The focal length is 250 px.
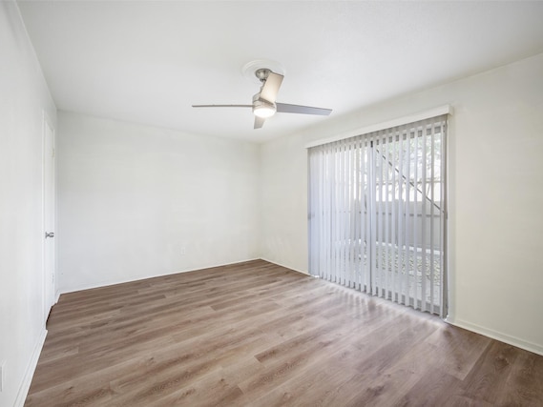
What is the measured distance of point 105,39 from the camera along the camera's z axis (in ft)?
5.95

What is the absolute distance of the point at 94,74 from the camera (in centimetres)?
232

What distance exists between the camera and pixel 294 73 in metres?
2.29

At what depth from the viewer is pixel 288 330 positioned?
2369 millimetres

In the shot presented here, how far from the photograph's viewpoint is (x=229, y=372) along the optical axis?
1794mm

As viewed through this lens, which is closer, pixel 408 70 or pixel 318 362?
pixel 318 362

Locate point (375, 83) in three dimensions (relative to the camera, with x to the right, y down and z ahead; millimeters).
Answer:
(1059, -1226, 2522)

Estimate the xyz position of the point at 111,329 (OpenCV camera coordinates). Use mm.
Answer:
(-1563, 1226, 2385)

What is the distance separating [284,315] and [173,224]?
8.23 feet

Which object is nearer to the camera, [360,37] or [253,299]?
[360,37]

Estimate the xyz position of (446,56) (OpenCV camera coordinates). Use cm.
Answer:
(145, -122, 206)

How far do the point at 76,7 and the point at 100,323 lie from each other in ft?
8.81

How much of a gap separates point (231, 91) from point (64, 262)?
3.15 m

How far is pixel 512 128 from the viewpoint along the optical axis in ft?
7.05

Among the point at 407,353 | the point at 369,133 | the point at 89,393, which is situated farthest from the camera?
the point at 369,133

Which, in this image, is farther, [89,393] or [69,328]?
[69,328]

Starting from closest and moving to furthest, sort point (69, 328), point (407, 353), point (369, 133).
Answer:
point (407, 353), point (69, 328), point (369, 133)

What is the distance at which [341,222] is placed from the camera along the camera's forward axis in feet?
11.7

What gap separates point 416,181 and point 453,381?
1.82 m

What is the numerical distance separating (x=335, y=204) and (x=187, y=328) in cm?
248

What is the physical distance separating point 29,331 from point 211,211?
2.99m

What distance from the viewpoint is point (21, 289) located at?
1.62 m

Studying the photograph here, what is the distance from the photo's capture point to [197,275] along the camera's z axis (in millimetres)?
4054
